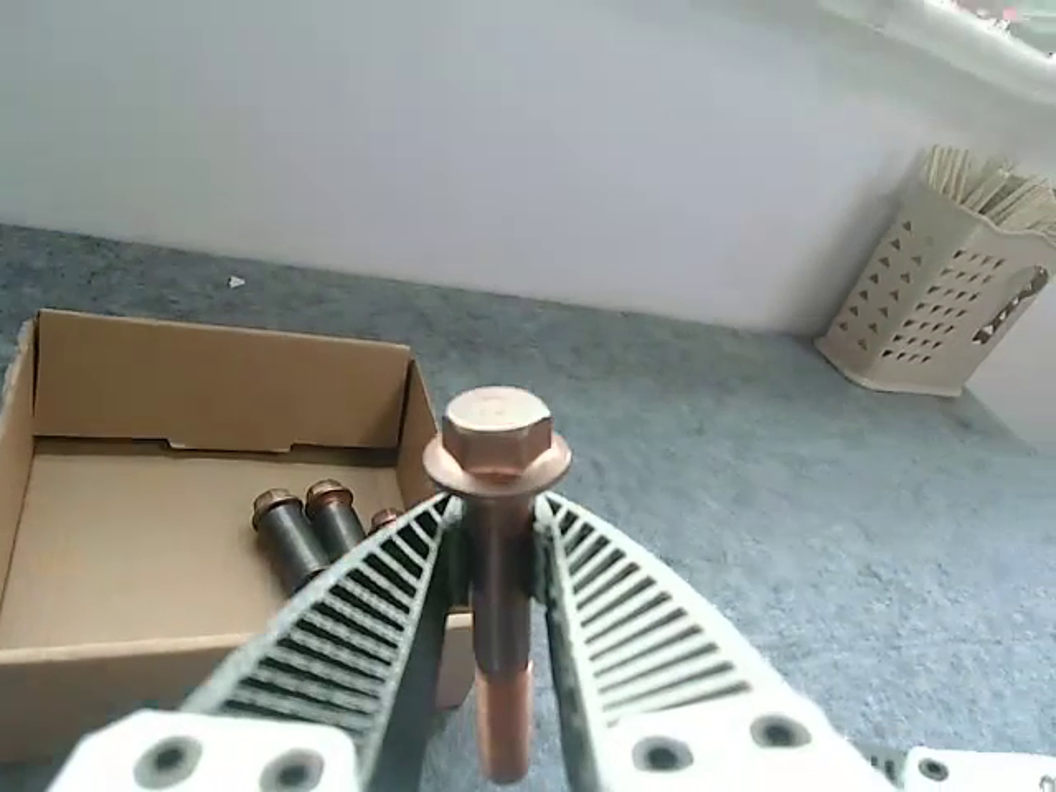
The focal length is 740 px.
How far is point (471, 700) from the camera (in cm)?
28.1
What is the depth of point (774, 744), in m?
0.076
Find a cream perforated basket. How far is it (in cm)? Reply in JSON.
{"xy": [949, 273], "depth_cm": 59.0}
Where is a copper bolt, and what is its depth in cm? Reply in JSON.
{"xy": [492, 578], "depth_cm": 12.2}
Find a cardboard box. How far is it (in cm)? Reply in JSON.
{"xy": [99, 380], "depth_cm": 30.2}
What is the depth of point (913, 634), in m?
0.398
